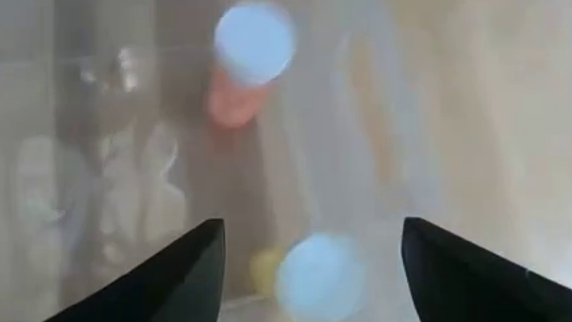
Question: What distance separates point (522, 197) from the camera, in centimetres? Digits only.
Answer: 20.8

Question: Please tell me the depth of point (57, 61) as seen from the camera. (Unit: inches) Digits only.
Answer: 6.4

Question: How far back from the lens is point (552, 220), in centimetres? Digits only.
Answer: 20.9

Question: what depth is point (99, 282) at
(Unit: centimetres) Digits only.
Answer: 15.1

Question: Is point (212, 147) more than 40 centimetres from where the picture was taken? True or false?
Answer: False

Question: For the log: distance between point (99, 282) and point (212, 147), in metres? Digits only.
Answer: 0.065

